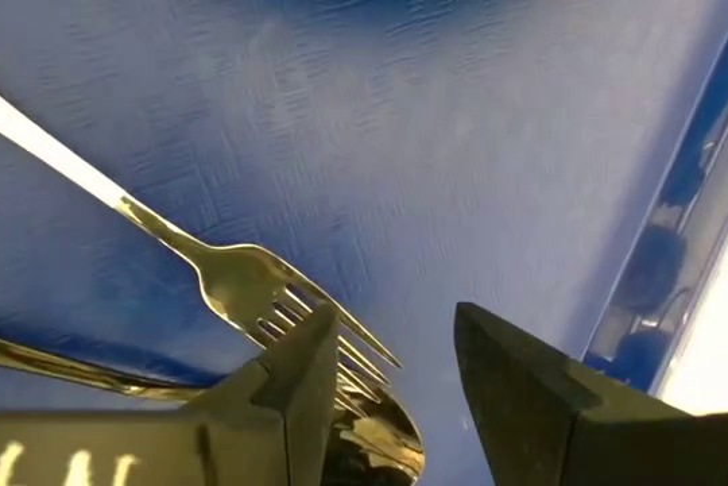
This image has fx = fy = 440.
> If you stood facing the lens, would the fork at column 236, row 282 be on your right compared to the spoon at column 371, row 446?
Yes
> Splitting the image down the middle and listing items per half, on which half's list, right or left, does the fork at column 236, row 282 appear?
Left
